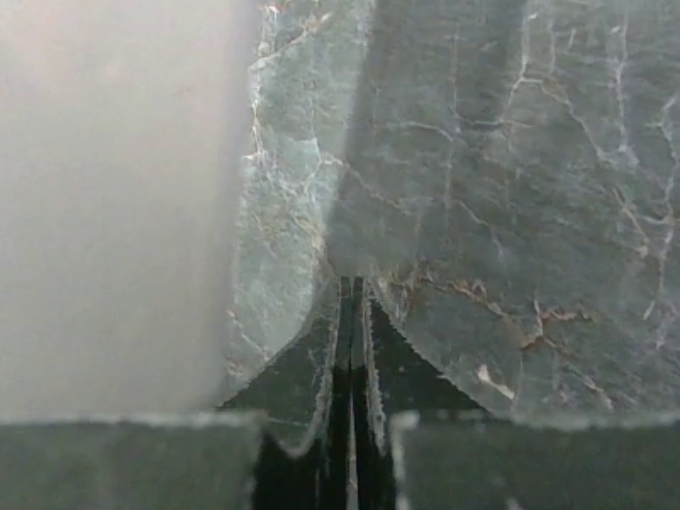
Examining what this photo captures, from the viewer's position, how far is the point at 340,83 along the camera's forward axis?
6.20 inches

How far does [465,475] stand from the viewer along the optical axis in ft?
0.108

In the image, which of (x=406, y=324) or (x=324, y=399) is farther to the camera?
(x=406, y=324)

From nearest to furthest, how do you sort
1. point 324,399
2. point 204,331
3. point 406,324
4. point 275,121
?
1. point 324,399
2. point 406,324
3. point 275,121
4. point 204,331

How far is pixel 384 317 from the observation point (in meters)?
0.120

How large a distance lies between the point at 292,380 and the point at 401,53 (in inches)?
3.24

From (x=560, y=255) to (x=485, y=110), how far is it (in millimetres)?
32

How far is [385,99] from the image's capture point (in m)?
0.148

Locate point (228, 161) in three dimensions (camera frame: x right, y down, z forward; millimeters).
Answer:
(-32, -27, 192)

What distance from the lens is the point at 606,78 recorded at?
11.1cm

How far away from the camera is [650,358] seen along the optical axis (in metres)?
0.113

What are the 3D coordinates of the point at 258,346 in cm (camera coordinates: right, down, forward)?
(-2.3, 2.6, 19.6)

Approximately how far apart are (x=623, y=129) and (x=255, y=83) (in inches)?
4.11

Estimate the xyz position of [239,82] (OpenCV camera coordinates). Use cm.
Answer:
(-2.8, -4.9, 18.5)

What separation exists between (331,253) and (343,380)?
0.077m

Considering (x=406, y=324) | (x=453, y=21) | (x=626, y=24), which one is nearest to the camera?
(x=626, y=24)

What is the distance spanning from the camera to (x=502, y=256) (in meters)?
0.131

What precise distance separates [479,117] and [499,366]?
0.166 feet

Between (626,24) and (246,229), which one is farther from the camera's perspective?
(246,229)

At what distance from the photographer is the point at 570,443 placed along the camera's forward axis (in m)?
0.034

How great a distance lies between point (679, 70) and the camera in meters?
0.102

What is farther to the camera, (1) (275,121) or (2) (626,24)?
(1) (275,121)

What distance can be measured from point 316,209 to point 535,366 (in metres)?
0.068
